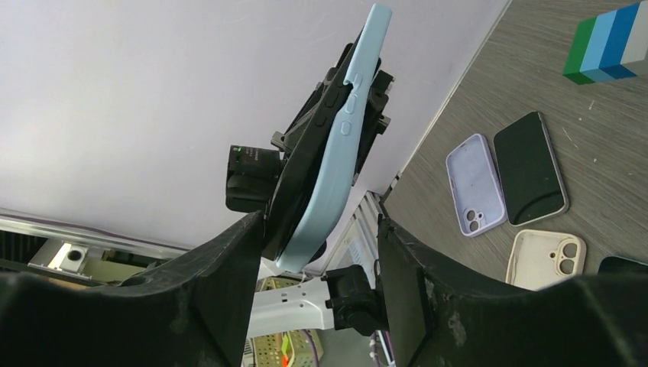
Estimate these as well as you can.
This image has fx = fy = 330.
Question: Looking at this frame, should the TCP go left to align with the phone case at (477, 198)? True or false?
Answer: False.

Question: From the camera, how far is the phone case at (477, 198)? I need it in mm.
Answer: It's roughly 475 millimeters from the lens.

